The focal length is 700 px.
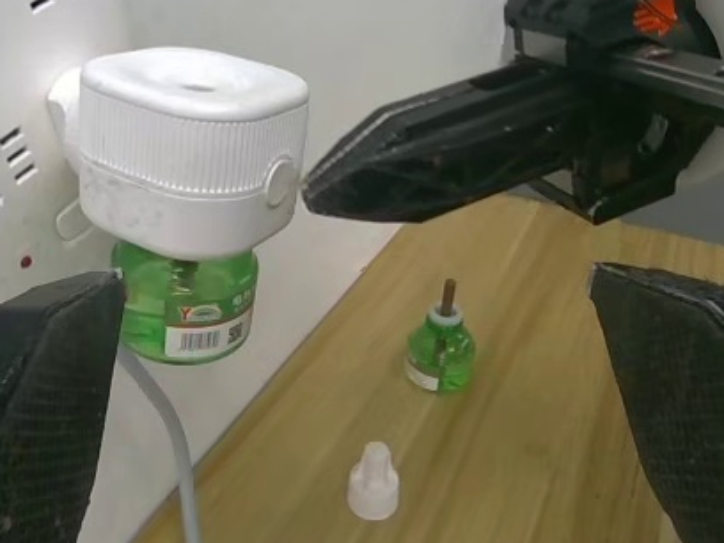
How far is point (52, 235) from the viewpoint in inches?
8.00

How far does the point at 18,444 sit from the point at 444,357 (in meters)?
0.387

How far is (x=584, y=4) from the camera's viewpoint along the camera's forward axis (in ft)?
0.548

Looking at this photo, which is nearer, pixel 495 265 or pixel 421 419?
pixel 421 419

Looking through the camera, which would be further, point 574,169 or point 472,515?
point 472,515

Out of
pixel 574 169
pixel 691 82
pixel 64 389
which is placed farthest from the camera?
pixel 574 169

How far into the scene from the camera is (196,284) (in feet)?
0.597

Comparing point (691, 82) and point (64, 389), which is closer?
point (64, 389)

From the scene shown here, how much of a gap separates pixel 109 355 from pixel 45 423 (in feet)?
0.071

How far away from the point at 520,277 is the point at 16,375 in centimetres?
51.5

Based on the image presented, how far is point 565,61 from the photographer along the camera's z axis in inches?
6.91

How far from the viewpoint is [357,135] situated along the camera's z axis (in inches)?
6.61

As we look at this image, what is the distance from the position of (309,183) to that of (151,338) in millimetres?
62

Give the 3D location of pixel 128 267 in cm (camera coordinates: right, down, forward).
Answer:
(-6.3, -0.1, 18.4)

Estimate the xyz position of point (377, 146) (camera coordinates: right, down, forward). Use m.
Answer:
(0.003, -0.029, 0.165)

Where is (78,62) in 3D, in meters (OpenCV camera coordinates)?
(-0.083, -0.061, 0.197)

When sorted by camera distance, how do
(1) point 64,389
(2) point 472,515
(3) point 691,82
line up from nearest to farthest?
1. (1) point 64,389
2. (3) point 691,82
3. (2) point 472,515

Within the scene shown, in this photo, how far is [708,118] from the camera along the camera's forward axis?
0.489ft

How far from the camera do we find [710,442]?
0.078 metres

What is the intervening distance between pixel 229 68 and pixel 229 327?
7.1cm

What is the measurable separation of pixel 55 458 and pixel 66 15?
0.155m

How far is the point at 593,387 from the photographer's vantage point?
1.514 ft

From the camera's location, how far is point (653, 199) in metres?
0.196
